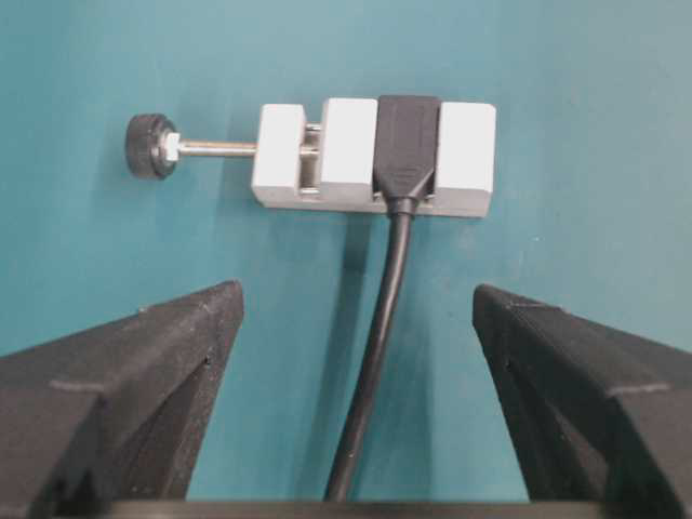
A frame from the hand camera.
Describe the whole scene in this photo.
A small metal vise-like fixture with a dark knob on a threaded shaft sits on a blue-green surface. It holds a black cable connector, and the cable runs down toward the bottom of the photo. Two dark gripper fingers reach in from the lower left and lower right.
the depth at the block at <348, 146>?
18.0 cm.
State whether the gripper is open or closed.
The gripper is open.
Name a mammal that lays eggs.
The platypus is a mammal that lays eggs.
